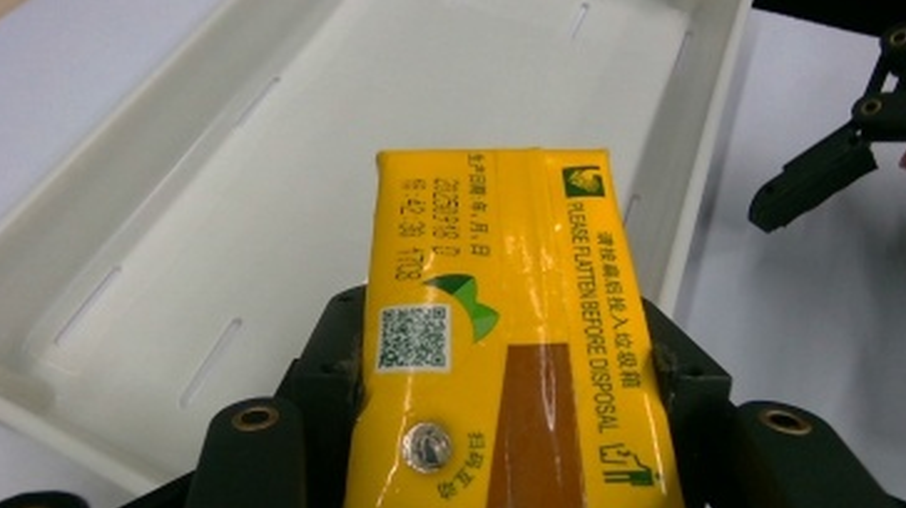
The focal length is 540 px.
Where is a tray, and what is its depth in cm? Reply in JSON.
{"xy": [70, 280], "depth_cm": 19.8}
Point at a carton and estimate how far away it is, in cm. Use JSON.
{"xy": [513, 352], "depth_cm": 7.8}
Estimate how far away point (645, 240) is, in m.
0.194
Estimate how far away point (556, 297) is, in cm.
8.3
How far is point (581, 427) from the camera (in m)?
0.073
